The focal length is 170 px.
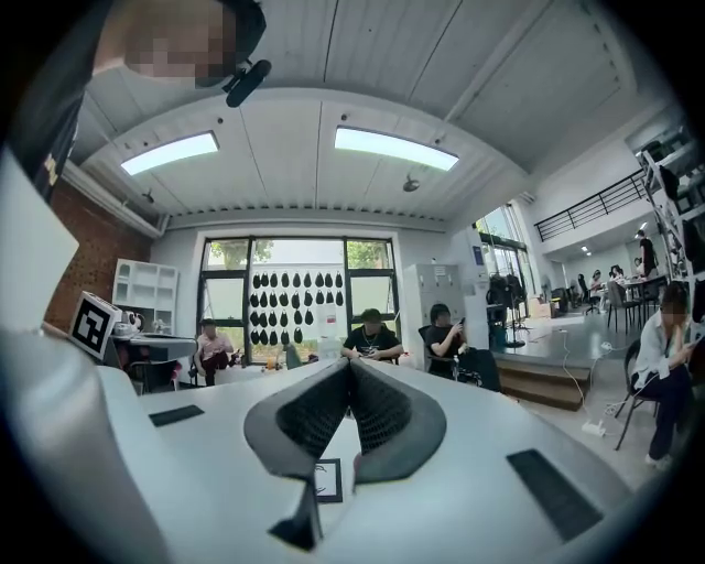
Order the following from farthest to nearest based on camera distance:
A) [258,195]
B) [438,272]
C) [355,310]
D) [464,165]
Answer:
[355,310], [438,272], [258,195], [464,165]

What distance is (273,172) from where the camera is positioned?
1.72 metres

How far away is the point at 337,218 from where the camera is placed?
2638 millimetres

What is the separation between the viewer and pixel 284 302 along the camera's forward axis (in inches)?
102.17

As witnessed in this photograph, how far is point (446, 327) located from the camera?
1844 millimetres

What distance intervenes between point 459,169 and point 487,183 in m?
0.68

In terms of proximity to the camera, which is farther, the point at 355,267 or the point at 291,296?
the point at 355,267

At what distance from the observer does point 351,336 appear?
197.6cm

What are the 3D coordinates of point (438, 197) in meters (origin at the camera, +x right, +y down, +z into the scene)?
(1.413, -1.328, 2.388)

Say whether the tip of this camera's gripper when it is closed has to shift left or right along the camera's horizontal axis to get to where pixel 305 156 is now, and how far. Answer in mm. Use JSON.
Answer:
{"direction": "left", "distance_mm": 522}

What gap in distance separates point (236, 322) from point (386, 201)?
314.3 cm

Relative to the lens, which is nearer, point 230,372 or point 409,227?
point 230,372

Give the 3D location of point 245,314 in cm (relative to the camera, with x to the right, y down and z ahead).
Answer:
(-174.7, 58.6, 237.6)

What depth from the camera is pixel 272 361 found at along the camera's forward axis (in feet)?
7.20

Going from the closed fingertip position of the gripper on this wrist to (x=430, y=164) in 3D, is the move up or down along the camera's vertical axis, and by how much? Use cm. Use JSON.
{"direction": "up", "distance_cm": 116.9}

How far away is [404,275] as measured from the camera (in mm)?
2740

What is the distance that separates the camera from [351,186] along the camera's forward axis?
2.15m

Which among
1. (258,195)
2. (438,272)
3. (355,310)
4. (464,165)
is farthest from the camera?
(355,310)

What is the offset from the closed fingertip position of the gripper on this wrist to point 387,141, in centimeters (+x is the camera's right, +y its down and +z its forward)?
(28.9, -118.4, 101.8)

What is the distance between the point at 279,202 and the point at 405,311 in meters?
2.71

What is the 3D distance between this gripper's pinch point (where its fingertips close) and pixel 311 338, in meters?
2.73

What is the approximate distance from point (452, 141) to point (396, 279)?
230.2 centimetres

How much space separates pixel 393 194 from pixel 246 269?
8.804 feet

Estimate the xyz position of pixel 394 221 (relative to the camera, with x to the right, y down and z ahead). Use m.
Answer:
(0.761, -1.027, 2.872)

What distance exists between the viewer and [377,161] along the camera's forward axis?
5.605ft

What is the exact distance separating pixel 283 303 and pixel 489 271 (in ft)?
15.91

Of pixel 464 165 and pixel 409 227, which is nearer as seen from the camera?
pixel 464 165
